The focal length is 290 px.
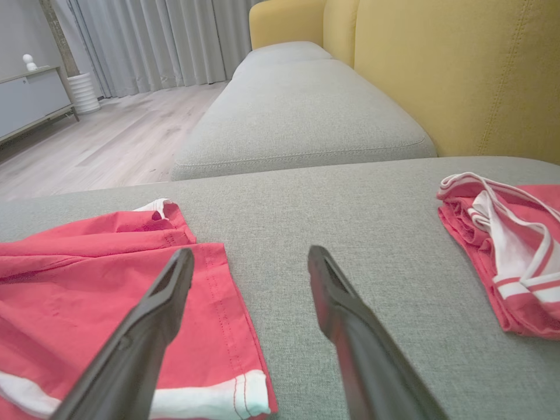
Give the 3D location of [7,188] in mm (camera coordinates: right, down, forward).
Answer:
(-1527, -129, 1440)

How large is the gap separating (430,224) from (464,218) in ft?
0.09

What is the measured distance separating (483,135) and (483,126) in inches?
0.59

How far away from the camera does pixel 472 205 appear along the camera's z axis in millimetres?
264

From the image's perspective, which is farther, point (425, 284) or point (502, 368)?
point (425, 284)

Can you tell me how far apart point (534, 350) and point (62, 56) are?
3.80 metres

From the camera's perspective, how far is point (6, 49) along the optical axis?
2.19 meters

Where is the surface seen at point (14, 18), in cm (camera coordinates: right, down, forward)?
(-229.6, -168.9, 228.2)

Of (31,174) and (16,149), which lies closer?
(31,174)

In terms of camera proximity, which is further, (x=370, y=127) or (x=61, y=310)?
(x=370, y=127)

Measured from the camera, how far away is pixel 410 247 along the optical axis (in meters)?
0.26

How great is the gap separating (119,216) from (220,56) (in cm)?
354.3

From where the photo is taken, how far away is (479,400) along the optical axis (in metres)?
0.16

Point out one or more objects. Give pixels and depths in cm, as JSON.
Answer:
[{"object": "yellow backrest", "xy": [485, 69], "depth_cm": 50.6}]

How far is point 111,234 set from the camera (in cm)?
25.4

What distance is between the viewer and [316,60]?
4.522 feet

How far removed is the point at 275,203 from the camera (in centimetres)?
33.6

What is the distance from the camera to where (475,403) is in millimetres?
159
